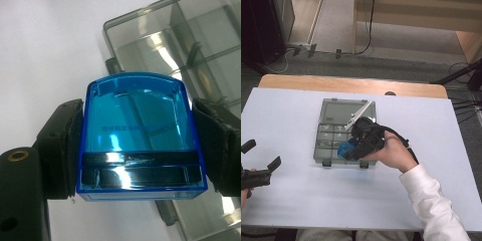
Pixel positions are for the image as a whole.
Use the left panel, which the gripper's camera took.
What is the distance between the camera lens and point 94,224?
0.636ft

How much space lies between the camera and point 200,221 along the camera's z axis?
0.183 m

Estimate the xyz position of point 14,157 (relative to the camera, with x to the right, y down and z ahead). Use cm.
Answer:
(-3.4, 1.2, 7.1)

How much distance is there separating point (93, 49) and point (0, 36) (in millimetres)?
113

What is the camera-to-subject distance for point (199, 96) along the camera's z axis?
0.201 metres

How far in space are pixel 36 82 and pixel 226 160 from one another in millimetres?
205

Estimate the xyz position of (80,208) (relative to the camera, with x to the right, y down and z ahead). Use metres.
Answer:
(-0.036, 0.080, 0.198)

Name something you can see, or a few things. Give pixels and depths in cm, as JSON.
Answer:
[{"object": "blue case", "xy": [139, 135], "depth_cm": 8.9}]

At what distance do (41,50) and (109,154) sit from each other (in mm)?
193

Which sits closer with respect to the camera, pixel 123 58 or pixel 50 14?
pixel 123 58

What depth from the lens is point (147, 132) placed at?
8.9cm

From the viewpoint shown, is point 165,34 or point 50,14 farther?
point 50,14

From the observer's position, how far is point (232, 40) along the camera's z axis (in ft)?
0.684

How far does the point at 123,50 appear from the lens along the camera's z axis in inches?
8.73

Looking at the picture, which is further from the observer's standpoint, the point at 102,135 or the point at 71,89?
the point at 71,89

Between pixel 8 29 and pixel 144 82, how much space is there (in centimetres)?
22.2

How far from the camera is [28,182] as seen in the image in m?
0.060

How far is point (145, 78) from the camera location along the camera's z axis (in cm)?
9.5
